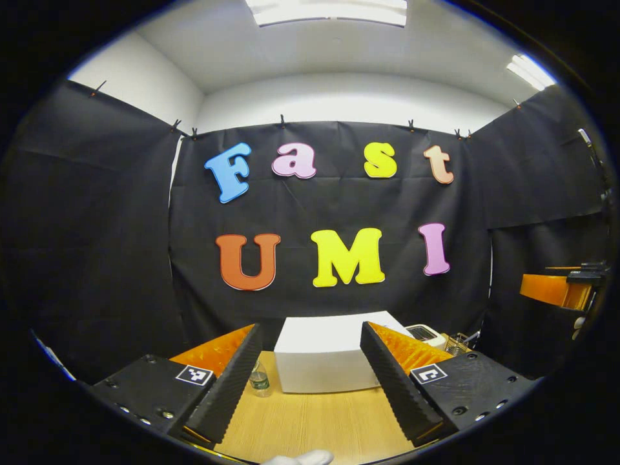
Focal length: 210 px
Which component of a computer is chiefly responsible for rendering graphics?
The graphics processing unit
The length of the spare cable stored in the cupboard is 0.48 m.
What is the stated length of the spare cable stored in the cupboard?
0.48 m
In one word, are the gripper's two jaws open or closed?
Open
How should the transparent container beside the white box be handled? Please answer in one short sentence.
Grip it gently around its sides and keep it vertical while lifting.
Find the real distance, not the image one, between pixel (362, 318) and pixel (174, 130). Give it in centimetres. Number only.
149.1
Depth of the small plastic bottle at pixel (258, 379) from the viewer in centimetres? Number only.
44.5
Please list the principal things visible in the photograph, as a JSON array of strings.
["colored letters", "black curtains", "white box", "bottle", "wooden table", "gripper jaws", "ceiling lights"]
From where the camera stands, is pixel (174, 130) or pixel (362, 318) closer?
pixel (362, 318)
Please determine how far apart the small plastic bottle at pixel (258, 379) and pixel (224, 267) are. Give it in centimetres. Number only.
62.5
